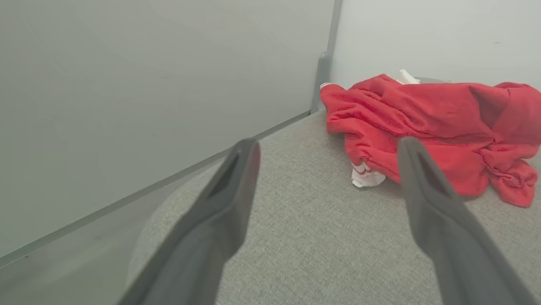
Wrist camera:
distance from camera to the surface at (x=286, y=9) - 75.4 centimeters
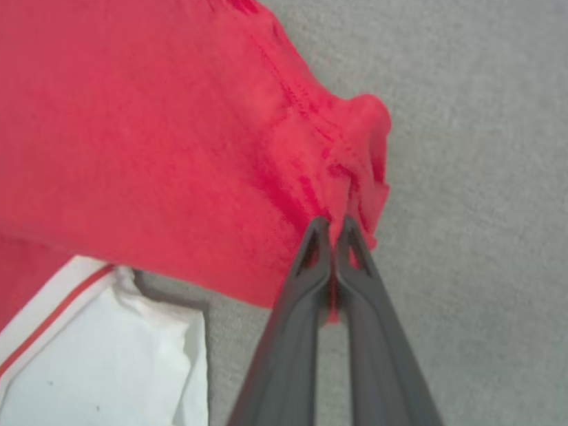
distance from camera to the surface at (x=146, y=227) - 17.0 centimeters
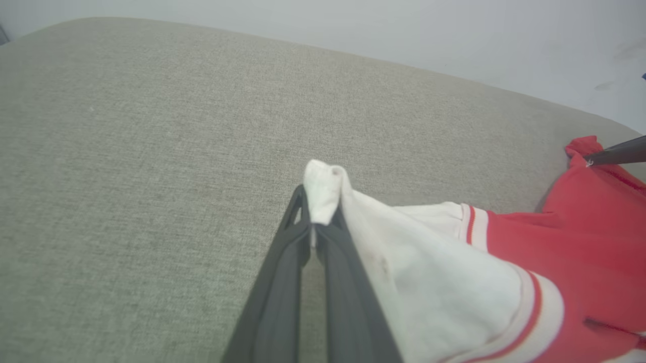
distance from camera to the surface at (x=410, y=190) - 18.6 centimeters
